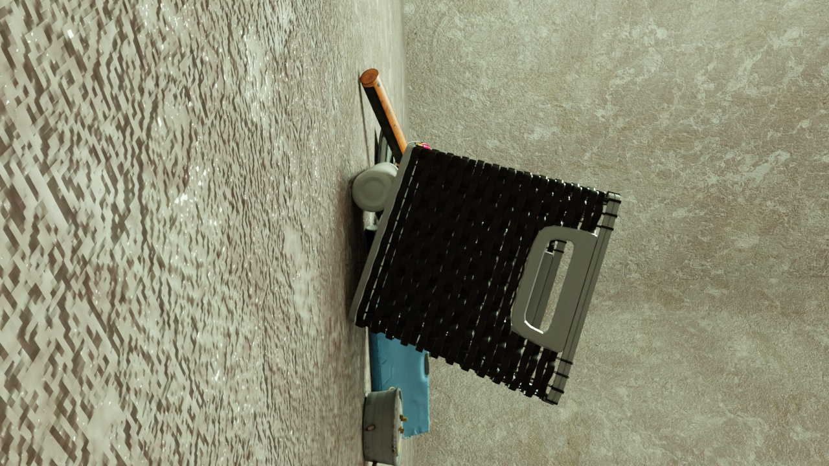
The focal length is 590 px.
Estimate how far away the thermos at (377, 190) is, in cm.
83.4
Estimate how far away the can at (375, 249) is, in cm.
88.4
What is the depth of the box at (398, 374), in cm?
92.0
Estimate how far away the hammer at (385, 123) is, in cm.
96.4
